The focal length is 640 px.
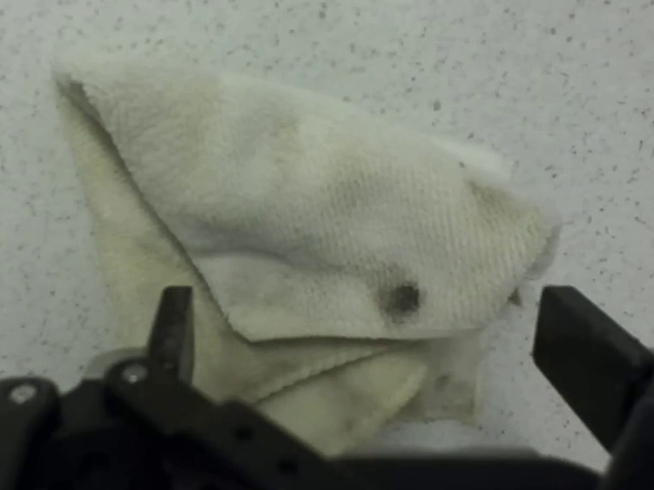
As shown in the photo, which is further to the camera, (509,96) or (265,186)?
(509,96)

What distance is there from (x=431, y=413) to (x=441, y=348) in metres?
0.03

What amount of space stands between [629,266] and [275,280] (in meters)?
0.13

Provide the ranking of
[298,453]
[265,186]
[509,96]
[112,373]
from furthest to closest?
1. [509,96]
2. [265,186]
3. [112,373]
4. [298,453]

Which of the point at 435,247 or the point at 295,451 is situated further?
the point at 435,247

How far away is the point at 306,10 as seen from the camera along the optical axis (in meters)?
0.20

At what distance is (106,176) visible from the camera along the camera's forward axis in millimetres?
195

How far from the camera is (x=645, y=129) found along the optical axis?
239 mm

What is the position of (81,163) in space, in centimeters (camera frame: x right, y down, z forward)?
(-7.8, -2.6, 19.5)

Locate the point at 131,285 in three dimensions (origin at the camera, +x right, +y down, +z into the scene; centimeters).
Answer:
(-6.4, 1.4, 20.4)

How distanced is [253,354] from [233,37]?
10.6 centimetres

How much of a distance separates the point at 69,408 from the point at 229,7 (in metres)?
0.14

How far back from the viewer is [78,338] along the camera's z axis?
21.7 cm

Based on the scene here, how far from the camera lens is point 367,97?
0.21 meters

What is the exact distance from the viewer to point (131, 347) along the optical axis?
214 millimetres

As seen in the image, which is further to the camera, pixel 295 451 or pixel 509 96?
pixel 509 96

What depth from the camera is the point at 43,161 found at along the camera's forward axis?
0.650ft

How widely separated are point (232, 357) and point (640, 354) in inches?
4.93

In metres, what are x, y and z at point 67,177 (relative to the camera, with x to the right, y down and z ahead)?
(-0.085, -0.022, 0.201)

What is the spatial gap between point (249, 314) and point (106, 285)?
5.1 cm

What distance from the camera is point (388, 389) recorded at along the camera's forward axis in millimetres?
228

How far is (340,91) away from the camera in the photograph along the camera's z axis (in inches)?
8.38

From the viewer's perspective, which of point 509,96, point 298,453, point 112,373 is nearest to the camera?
point 298,453
